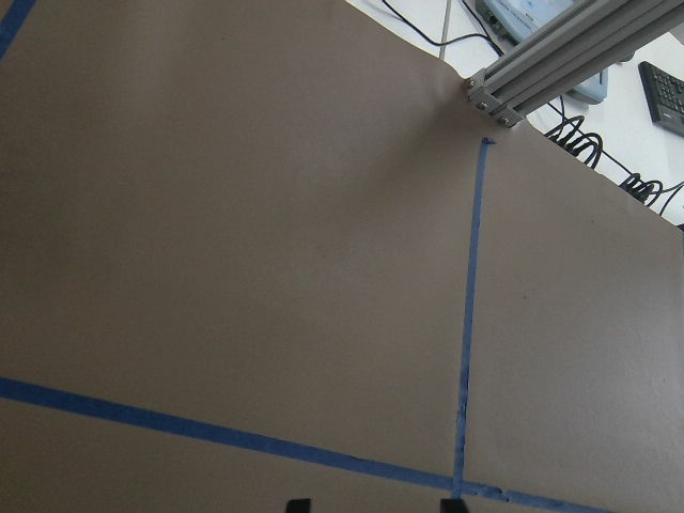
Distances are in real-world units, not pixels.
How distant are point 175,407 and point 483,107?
16.48 inches

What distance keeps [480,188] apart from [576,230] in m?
0.15

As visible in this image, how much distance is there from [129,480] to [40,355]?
0.284ft

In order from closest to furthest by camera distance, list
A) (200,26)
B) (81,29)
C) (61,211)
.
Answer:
(61,211)
(81,29)
(200,26)

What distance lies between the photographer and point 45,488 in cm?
26.1

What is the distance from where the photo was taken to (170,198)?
1.103 feet

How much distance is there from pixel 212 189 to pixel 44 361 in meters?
0.15

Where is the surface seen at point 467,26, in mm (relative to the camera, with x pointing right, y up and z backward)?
(191, 356, -757)

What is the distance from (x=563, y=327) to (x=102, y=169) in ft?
1.48

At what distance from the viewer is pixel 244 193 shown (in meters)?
0.37

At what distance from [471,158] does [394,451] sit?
0.30 m

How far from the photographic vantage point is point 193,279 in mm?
330

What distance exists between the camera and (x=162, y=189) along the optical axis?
335 millimetres

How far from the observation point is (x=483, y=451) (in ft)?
1.38

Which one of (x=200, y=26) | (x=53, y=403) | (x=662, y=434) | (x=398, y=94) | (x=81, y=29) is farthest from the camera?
(x=662, y=434)

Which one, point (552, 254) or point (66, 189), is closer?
point (66, 189)

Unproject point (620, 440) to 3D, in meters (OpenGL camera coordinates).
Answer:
(0.291, -0.190, -0.519)

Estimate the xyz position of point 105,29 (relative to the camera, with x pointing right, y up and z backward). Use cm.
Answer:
(-16.4, 15.9, -34.2)

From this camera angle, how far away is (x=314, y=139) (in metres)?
0.41

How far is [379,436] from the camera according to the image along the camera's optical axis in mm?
372

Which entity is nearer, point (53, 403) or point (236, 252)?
point (53, 403)

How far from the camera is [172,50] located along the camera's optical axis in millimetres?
365
